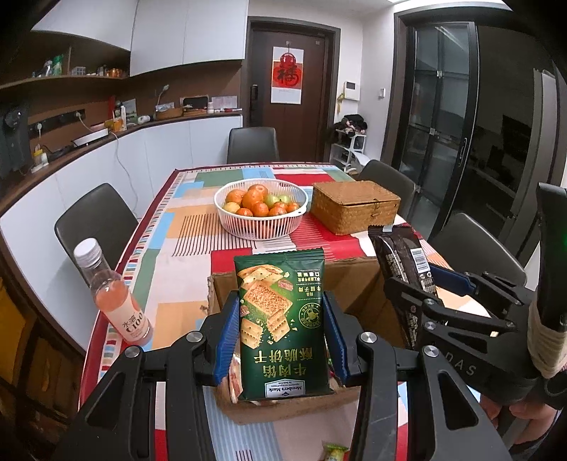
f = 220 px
**Question:** Depth-wise, which is further back, the spot at pixel (408,195) or the spot at pixel (360,204)?
(A) the spot at pixel (408,195)
(B) the spot at pixel (360,204)
**Answer:** A

**Question:** How far away does the spot at pixel (317,344) sit from the point where this was shot?
(A) 4.0 inches
(B) 7.0 inches
**Answer:** A

**Question:** Report the depth value at the spot at pixel (438,338).
(A) 3.1 inches
(B) 0.9 inches
(C) 1.7 inches
(D) 5.6 inches
**Answer:** A

**Question:** From where the camera is, is the spot at pixel (385,201) the more distant one compared to the spot at pixel (117,293)?
(A) Yes
(B) No
**Answer:** A

**Question:** What's the camera depth reading for the spot at pixel (450,240)?
(A) 61.0 inches
(B) 22.5 inches
(C) 100.6 inches
(D) 37.0 inches
**Answer:** B

